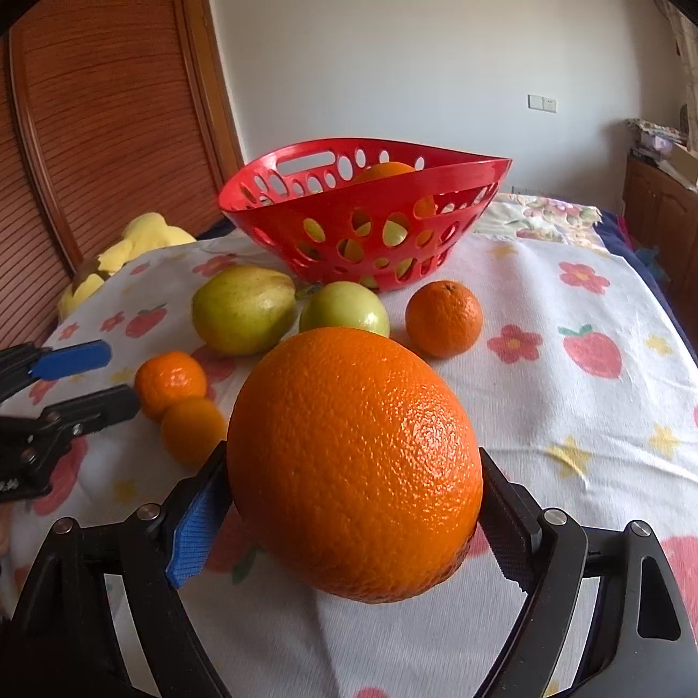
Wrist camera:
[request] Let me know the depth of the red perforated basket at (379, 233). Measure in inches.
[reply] 6.8 inches
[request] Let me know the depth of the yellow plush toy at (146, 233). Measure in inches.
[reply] 23.8 inches
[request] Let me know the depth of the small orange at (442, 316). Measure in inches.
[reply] 6.7 inches
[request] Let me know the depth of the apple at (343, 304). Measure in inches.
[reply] 6.6 inches
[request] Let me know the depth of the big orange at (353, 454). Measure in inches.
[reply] 2.8 inches
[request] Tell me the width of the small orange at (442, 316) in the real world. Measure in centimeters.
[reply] 4.4 centimeters
